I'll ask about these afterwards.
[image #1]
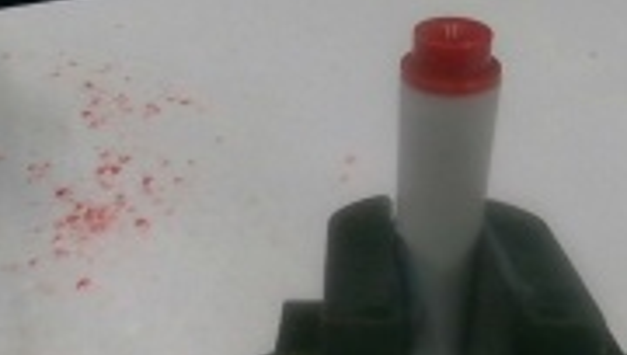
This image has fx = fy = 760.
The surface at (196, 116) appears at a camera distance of thirty-two centimetres.
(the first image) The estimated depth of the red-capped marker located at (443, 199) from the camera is nine centimetres.
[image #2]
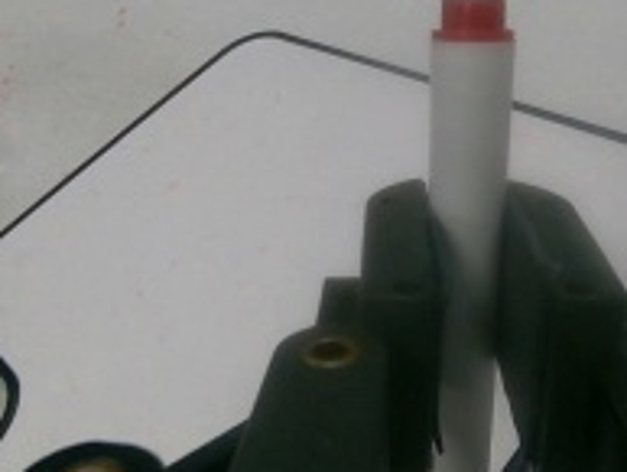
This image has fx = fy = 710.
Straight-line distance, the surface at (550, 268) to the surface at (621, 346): one centimetre.
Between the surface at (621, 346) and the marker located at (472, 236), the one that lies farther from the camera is the marker located at (472, 236).
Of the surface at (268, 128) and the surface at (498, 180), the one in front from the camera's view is the surface at (498, 180).
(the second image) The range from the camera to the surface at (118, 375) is twenty-one centimetres.
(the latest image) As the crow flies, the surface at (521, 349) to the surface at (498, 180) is two centimetres.
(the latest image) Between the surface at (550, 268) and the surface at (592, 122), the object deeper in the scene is the surface at (592, 122).
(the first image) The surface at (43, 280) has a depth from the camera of twenty-five centimetres.
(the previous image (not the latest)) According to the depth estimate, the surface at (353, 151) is thirty centimetres from the camera.
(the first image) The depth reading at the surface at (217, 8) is forty centimetres.
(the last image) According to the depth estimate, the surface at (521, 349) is eight centimetres from the camera.
